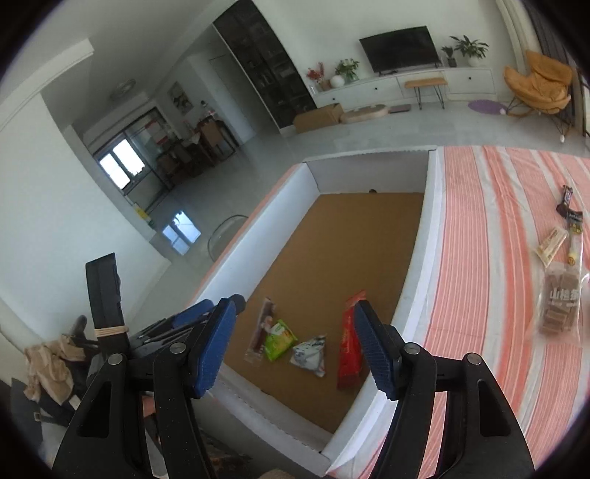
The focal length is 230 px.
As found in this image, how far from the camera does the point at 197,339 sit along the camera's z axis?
0.082m

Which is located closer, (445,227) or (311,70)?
(445,227)

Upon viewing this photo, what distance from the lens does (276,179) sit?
7.316ft

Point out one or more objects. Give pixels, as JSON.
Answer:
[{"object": "striped table", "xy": [490, 236]}, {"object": "small cream bar", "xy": [551, 243]}]

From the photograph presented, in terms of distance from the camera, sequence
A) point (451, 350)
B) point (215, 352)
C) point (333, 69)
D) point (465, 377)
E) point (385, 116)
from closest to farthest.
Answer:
point (465, 377) < point (215, 352) < point (451, 350) < point (385, 116) < point (333, 69)

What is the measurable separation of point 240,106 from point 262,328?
181.36 inches

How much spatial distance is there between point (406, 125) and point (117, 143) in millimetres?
5090

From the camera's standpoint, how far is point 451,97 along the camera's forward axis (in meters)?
1.654

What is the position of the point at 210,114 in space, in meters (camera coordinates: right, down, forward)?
(-1.588, -2.502, 3.696)

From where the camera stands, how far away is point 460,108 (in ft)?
5.105

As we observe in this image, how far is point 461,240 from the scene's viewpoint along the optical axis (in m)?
0.287

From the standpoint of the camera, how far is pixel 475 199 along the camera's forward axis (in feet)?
1.040

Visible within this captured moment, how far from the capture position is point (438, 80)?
1.550m

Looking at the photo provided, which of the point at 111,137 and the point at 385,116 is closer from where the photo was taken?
the point at 385,116

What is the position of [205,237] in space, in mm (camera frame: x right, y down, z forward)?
(-858, -56, 2141)

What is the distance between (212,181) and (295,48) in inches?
93.35

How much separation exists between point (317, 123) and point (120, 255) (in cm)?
271.1

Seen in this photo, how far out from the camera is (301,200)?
505 millimetres
